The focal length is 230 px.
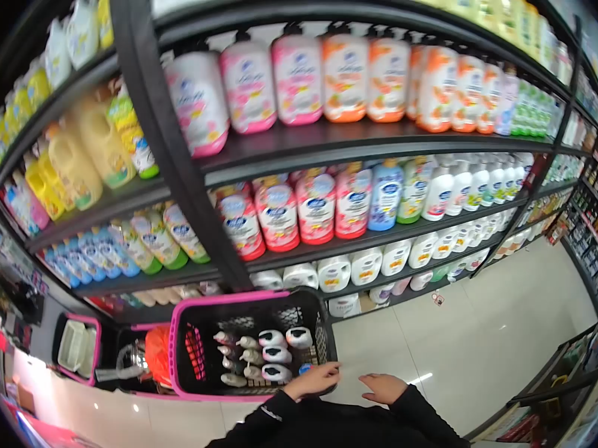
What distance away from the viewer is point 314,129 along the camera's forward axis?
1.717 ft

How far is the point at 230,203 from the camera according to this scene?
20.02 inches

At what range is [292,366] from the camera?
0.943 metres

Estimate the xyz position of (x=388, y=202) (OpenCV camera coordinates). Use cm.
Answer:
(25.5, -6.2, 62.4)

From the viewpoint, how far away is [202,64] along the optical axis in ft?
1.041

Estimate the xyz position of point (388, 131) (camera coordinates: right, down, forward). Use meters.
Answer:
(0.232, -0.246, 0.539)

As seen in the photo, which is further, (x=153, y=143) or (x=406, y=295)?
(x=406, y=295)

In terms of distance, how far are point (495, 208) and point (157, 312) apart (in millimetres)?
1721

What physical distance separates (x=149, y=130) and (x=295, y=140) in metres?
0.326

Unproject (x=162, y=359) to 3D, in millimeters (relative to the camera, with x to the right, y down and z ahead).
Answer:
(-535, 517, 660)

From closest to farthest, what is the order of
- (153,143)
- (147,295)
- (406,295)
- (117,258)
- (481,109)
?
(153,143) < (481,109) < (117,258) < (147,295) < (406,295)

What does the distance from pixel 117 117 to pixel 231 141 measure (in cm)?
28.1

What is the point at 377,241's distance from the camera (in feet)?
2.456

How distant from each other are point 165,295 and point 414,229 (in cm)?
102.2

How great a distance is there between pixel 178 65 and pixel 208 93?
0.091 m

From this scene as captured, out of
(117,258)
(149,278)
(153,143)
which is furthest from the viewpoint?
(149,278)

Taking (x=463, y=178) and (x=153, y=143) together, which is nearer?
(x=153, y=143)

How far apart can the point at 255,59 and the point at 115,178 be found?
40.0 centimetres

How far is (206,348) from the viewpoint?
0.785 m

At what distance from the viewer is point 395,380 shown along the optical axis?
36.6 centimetres

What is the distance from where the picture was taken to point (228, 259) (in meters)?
0.639

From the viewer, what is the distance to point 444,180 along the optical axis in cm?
61.1

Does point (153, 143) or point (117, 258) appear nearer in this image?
point (153, 143)
